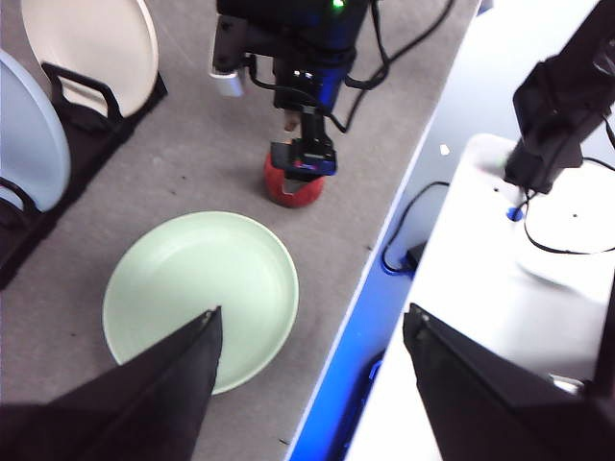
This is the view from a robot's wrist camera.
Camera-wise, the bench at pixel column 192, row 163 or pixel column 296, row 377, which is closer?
pixel column 296, row 377
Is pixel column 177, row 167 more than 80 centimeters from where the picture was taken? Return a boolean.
False
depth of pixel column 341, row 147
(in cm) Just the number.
56.5
